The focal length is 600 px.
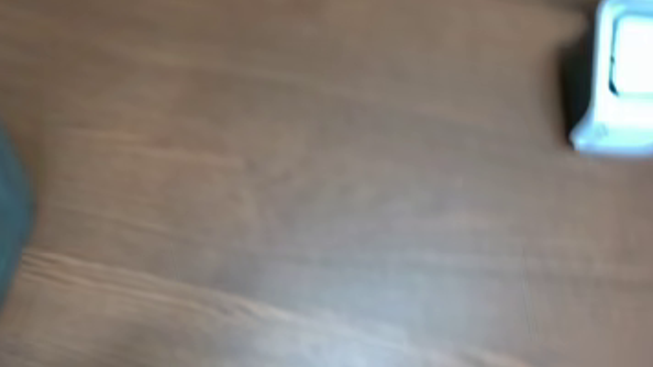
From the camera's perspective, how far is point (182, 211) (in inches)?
20.50

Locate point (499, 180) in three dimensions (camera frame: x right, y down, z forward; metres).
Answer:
(0.163, -0.002, 0.576)

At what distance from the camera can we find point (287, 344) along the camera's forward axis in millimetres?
494

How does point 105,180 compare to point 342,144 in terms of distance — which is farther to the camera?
point 342,144

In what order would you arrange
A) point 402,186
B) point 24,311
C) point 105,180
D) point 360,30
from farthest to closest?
point 360,30
point 402,186
point 105,180
point 24,311

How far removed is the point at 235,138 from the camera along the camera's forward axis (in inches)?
21.76

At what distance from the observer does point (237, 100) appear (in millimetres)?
567

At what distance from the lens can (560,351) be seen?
1.728 feet

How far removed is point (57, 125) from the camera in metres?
0.53

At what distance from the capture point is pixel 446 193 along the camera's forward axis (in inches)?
22.19

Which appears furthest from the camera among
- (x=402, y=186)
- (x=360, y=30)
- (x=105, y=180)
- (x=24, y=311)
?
(x=360, y=30)

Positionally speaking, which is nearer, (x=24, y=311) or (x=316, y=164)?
(x=24, y=311)

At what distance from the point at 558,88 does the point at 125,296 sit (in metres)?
0.47

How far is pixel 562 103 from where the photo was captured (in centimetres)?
61.6

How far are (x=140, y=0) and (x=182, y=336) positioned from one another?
33.4cm

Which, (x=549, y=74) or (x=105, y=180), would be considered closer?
(x=105, y=180)

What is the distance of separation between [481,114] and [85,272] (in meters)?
0.40

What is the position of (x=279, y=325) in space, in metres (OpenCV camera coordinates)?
(-0.040, 0.120, 0.499)

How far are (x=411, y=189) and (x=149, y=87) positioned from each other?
0.869 ft

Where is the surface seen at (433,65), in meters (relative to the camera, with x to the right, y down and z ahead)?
(0.107, -0.118, 0.611)

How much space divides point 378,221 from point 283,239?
3.49 inches

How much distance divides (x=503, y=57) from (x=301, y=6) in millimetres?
213

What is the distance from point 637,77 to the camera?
1.808 ft
